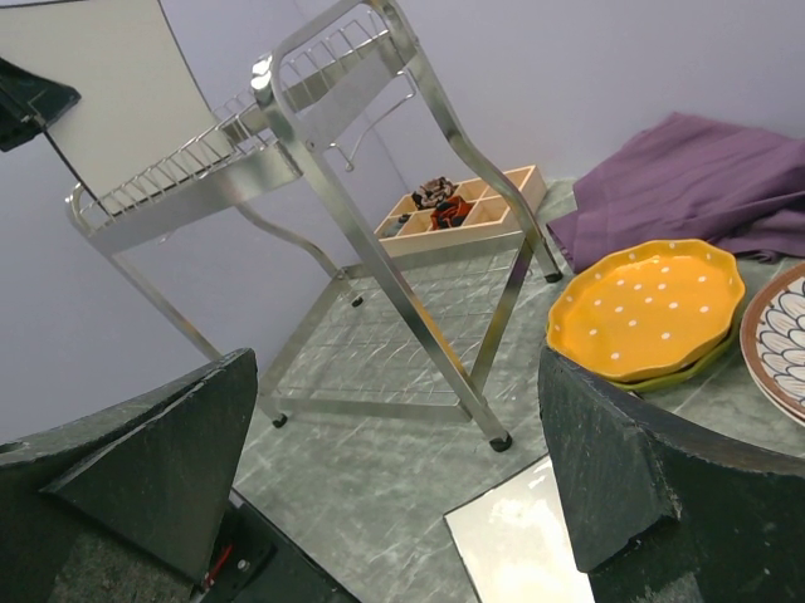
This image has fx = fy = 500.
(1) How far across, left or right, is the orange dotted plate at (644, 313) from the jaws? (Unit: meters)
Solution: 0.246 m right
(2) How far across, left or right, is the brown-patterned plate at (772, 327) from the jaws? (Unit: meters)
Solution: 0.315 m right
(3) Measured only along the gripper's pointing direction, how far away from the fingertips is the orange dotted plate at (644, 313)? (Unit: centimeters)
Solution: About 23.9 cm
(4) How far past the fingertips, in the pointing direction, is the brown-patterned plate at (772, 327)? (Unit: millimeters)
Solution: About 173 mm
